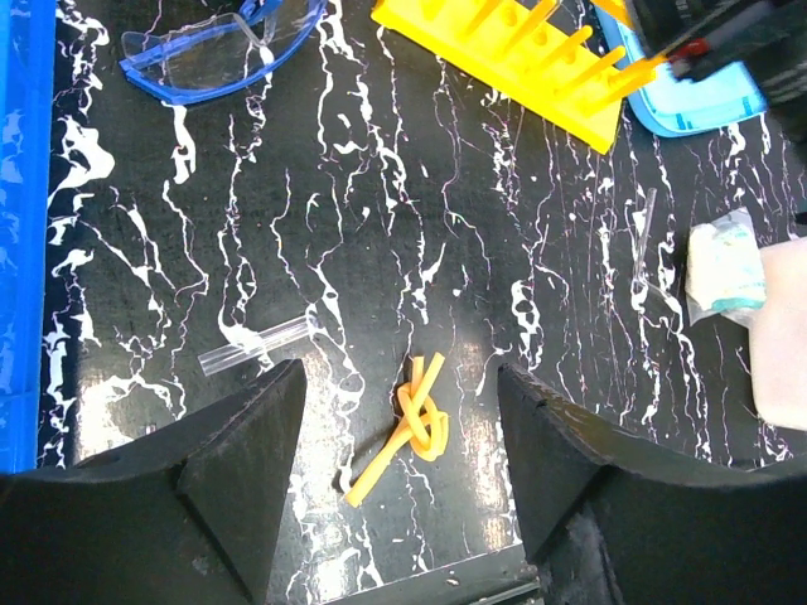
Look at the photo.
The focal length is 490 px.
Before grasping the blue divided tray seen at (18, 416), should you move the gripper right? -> No
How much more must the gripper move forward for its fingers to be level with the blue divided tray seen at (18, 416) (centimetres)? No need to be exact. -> 3
